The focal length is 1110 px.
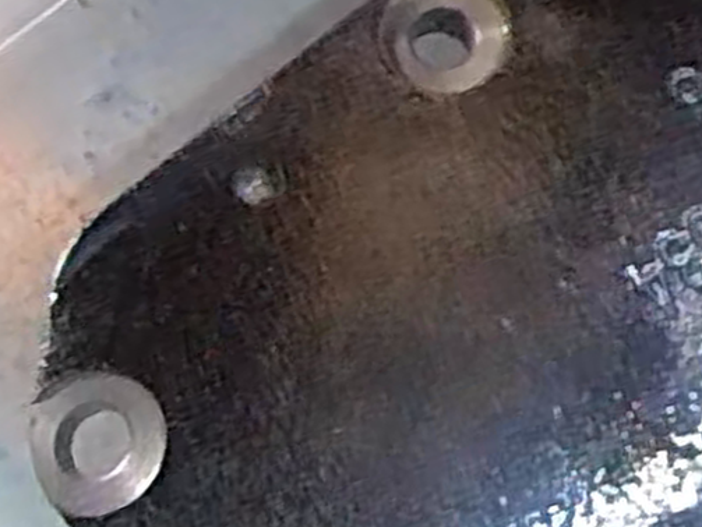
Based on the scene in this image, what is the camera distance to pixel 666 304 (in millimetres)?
175

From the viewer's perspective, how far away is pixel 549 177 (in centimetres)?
18.0

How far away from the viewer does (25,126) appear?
223 millimetres

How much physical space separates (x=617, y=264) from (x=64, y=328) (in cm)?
8.8

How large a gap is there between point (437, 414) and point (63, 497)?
5.8 centimetres

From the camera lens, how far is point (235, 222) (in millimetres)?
178

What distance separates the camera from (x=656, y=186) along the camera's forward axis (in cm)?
18.0

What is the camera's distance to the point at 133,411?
17.3cm

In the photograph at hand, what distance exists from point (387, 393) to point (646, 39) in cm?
7.4

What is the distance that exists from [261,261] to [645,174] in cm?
6.4

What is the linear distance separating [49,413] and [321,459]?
43mm

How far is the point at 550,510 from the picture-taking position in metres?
0.168

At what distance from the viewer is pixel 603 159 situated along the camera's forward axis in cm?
18.1

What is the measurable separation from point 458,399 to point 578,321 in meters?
0.023

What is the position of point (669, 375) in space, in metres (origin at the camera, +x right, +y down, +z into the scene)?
(0.050, 0.018, 0.172)

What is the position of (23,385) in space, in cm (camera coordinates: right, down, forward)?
(-6.2, 2.3, 21.0)

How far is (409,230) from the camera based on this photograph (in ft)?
0.582

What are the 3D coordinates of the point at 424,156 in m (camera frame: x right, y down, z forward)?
(0.012, -0.017, 0.180)
